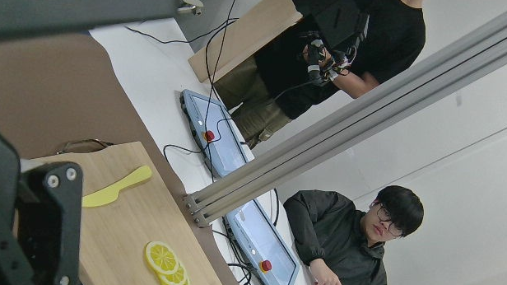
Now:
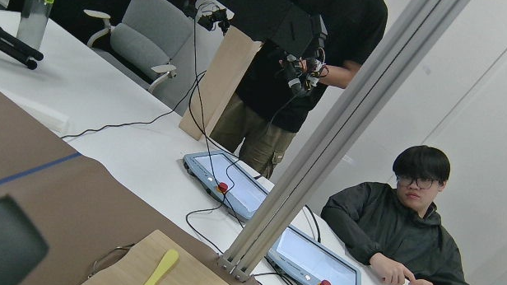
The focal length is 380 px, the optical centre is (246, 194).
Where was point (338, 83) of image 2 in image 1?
[350, 91]
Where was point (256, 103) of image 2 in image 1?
[268, 74]
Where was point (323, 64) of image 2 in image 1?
[348, 64]
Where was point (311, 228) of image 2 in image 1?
[271, 211]
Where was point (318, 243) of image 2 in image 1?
[273, 226]
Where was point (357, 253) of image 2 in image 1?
[303, 251]
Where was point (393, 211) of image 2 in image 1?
[348, 229]
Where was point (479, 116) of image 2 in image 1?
[452, 180]
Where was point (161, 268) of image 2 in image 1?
[131, 178]
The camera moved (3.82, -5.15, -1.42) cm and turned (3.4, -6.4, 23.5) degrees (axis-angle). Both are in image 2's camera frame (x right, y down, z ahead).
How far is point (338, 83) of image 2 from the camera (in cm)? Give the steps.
Same point in image 1: (350, 91)
Lens distortion: small
With the camera's turn undone = (350, 91) rotated by (-3.4, 6.4, -23.5) degrees = (347, 70)
Disparity in y = 70 - 83 = -13 px
Pixels from centre = 70 - 194 = -124 px
Depth = (focal length × move down - pixels from centre × move ahead) / disparity = (380 × (-5.15) - (-124) × (-1.42)) / (-13) = (-1957 - 176.08) / (-13) = -2133.08 / (-13) = 164.1 cm
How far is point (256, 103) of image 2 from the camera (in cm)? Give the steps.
Same point in image 1: (268, 74)
Lens distortion: small
With the camera's turn undone = (268, 74) rotated by (-3.4, 6.4, -23.5) degrees = (264, 90)
Disparity in y = 90 - 103 = -13 px
Pixels from centre = 90 - 194 = -104 px
Depth = (focal length × move down - pixels from centre × move ahead) / disparity = (380 × (-5.15) - (-104) × (-1.42)) / (-13) = (-1957 - 147.68) / (-13) = -2104.68 / (-13) = 161.9 cm
